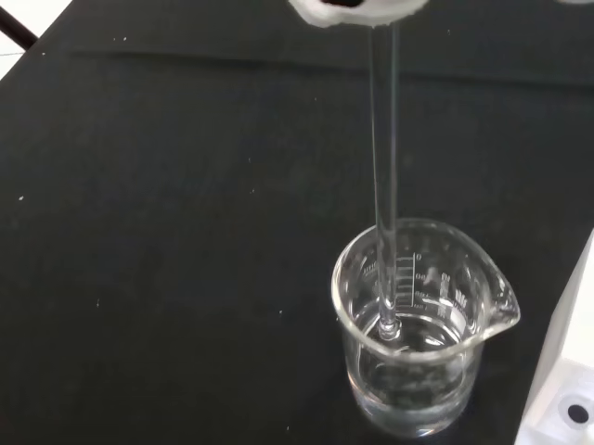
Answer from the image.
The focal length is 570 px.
> Does the spot at pixel (276, 160) sit beyond the 0.2 m mark from the camera?
Yep
> Does the spot at pixel (155, 410) sit beyond the 0.42 m mark from the camera?
Nope
> Does the spot at pixel (229, 126) sit beyond the 0.25 m mark from the camera?
Yep
> Does the spot at pixel (257, 173) sit beyond the 1 m mark from the camera?
Nope
